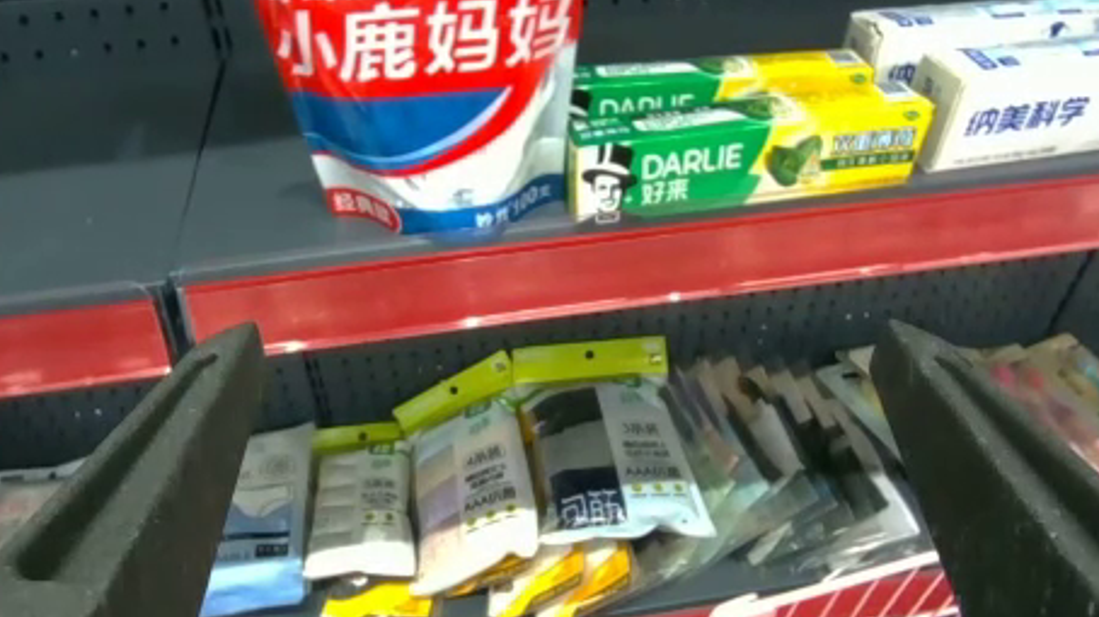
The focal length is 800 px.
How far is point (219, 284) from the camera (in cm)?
39.2
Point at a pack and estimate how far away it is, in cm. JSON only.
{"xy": [422, 30], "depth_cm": 34.7}
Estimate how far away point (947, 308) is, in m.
0.945
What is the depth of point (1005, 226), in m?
0.442
